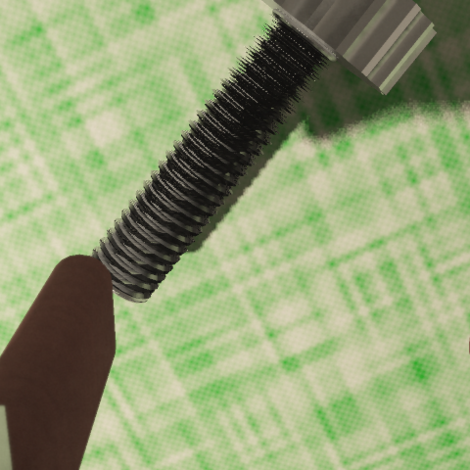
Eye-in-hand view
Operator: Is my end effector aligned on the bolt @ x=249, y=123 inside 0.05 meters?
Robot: yes
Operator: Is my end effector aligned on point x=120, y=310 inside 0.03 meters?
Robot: no
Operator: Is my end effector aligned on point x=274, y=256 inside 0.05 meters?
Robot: yes
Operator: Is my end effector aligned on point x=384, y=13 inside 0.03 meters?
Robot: no
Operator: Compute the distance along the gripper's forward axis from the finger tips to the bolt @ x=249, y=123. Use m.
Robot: I'd say 0.062 meters.
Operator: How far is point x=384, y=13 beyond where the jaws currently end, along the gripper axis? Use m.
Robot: Point x=384, y=13: 0.048 meters.
